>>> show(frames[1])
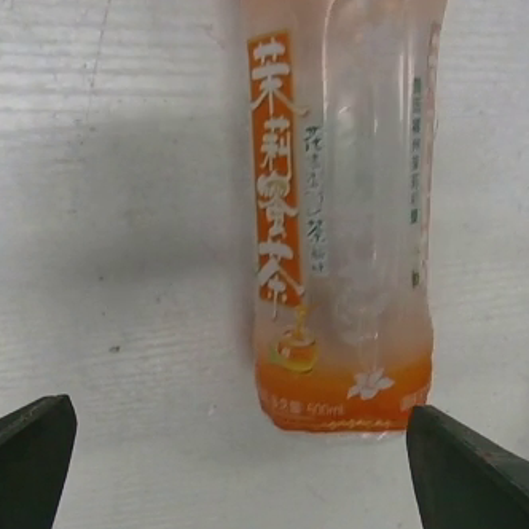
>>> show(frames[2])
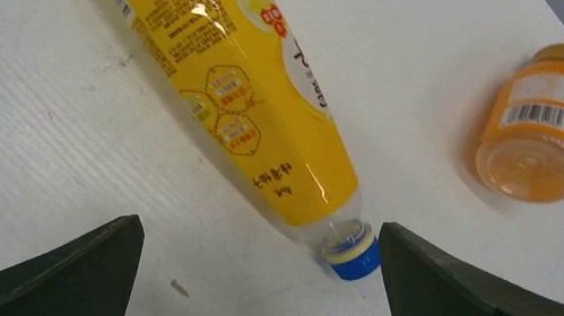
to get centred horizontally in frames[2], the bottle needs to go left.
